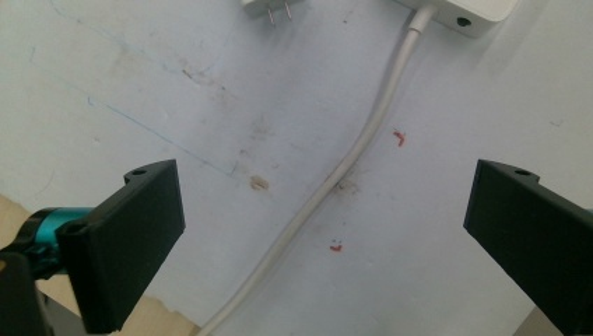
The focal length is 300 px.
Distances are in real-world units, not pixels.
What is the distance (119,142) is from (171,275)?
0.405ft

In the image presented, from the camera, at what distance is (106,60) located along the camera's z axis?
25.4 cm

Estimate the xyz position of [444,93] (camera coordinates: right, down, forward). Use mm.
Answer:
(104, -53, 213)

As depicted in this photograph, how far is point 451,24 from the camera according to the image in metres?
0.201

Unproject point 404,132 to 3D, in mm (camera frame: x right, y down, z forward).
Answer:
(78, -26, 220)

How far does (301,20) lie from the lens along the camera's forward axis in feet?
0.735

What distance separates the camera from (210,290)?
25.9 cm

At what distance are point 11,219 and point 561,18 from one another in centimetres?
47.7

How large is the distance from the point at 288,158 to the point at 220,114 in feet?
0.215

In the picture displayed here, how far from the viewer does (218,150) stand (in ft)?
0.803

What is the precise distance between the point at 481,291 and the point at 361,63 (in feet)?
0.622

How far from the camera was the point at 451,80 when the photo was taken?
21.2cm

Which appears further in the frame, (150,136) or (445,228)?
(150,136)

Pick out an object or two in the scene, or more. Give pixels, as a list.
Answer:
- white cord (350, 164)

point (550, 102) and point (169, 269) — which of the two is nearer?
point (550, 102)

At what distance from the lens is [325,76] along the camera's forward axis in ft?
0.739

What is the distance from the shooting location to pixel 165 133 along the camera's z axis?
9.90 inches
